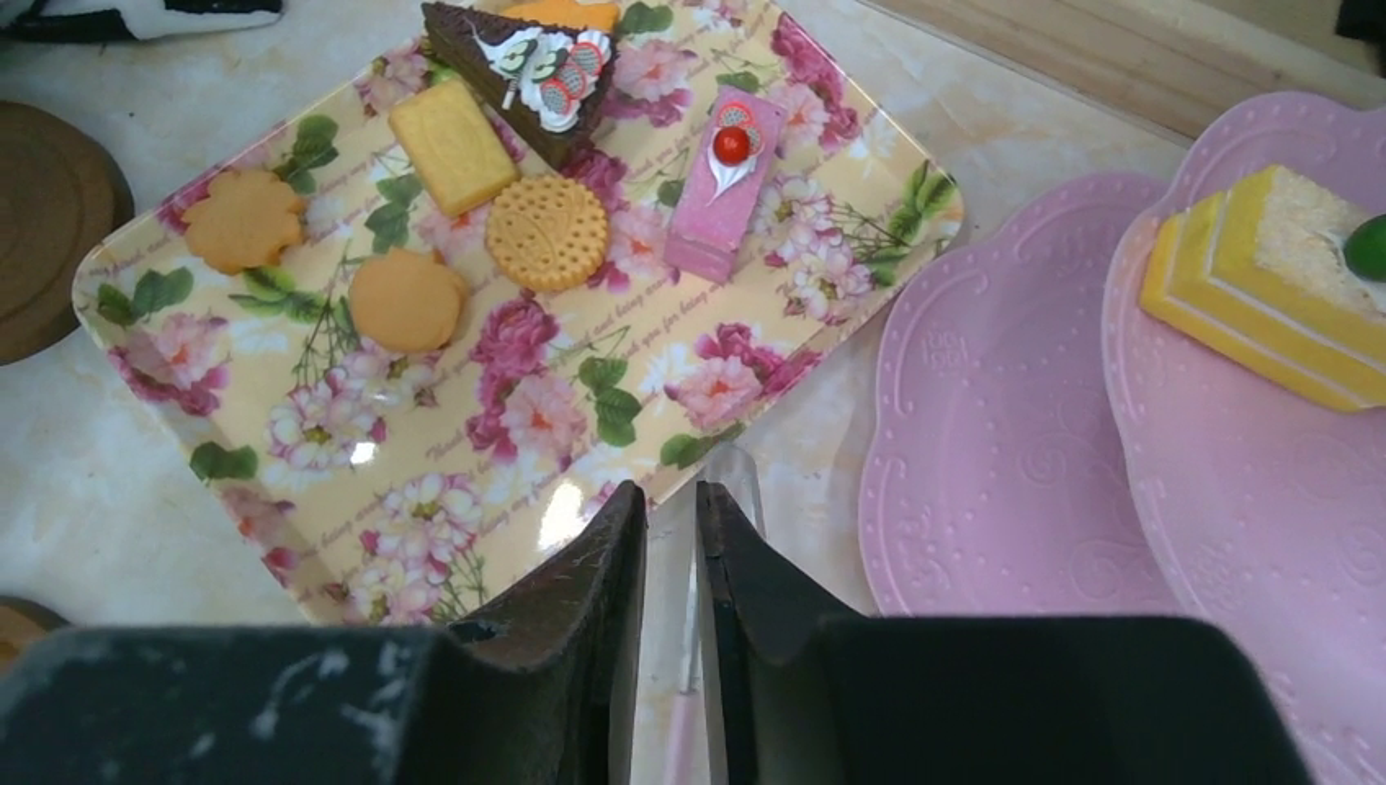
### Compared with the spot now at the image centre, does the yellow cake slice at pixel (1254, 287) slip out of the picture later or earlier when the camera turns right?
later

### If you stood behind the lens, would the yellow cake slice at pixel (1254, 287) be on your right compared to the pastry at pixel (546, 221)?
yes

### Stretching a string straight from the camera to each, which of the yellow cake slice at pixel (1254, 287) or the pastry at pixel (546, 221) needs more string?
the pastry

